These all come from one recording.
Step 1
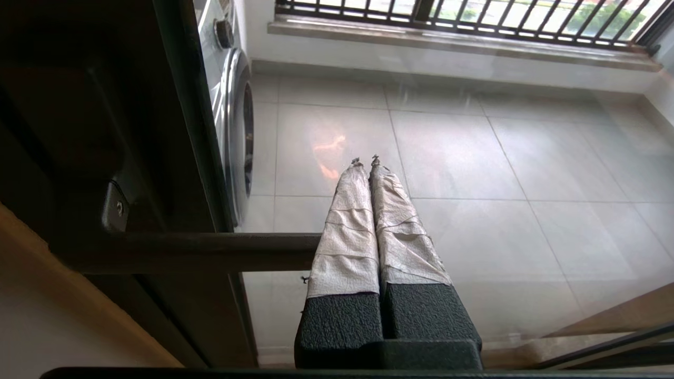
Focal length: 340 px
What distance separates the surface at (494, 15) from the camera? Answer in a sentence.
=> The surface at (494, 15) has a depth from the camera of 211cm.
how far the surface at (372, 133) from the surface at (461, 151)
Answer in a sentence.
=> As the crow flies, the surface at (372, 133) to the surface at (461, 151) is 52cm.
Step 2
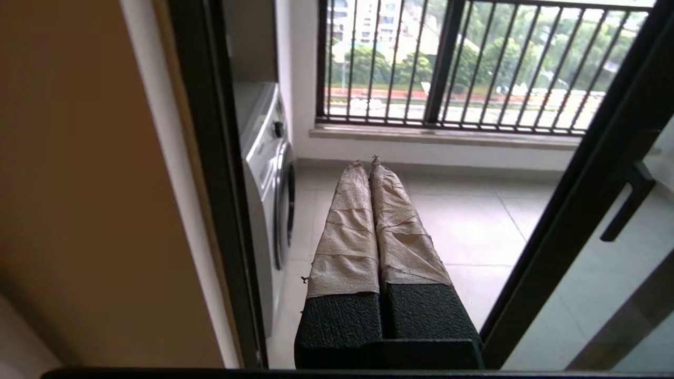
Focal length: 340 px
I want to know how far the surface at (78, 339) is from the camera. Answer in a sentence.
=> From where the picture was taken, the surface at (78, 339) is about 65cm away.
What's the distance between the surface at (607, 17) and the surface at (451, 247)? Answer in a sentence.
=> The segment joining the surface at (607, 17) and the surface at (451, 247) has a length of 169cm.
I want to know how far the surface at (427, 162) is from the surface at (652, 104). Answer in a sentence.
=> The distance from the surface at (427, 162) to the surface at (652, 104) is 219cm.
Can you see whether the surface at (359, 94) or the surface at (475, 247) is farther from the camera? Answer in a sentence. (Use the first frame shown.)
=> When the surface at (359, 94) and the surface at (475, 247) are compared by camera distance, the farther is the surface at (359, 94).
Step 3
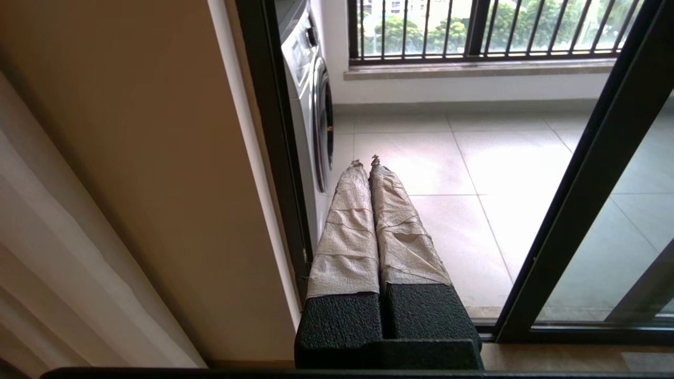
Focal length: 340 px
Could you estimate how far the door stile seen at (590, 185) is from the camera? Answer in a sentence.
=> The camera's distance to the door stile seen at (590, 185) comes out to 70cm.
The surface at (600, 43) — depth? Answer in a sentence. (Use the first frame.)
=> Looking through the camera, the surface at (600, 43) is about 223cm away.
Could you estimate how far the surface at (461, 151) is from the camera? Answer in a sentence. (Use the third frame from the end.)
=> The surface at (461, 151) sits 195cm from the camera.
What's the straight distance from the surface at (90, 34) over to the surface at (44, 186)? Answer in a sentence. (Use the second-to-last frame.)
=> The vector from the surface at (90, 34) to the surface at (44, 186) has a length of 22cm.
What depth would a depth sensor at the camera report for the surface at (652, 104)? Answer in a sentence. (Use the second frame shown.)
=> The estimated depth of the surface at (652, 104) from the camera is 46cm.
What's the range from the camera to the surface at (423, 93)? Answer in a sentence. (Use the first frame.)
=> From the lens, the surface at (423, 93) is about 214cm away.
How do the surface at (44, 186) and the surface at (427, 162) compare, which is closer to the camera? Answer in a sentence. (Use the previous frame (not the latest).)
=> Between the surface at (44, 186) and the surface at (427, 162), the one closer to the camera is the surface at (44, 186).
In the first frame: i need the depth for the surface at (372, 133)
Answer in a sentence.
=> Along the camera's viewing axis, the surface at (372, 133) is 191cm out.
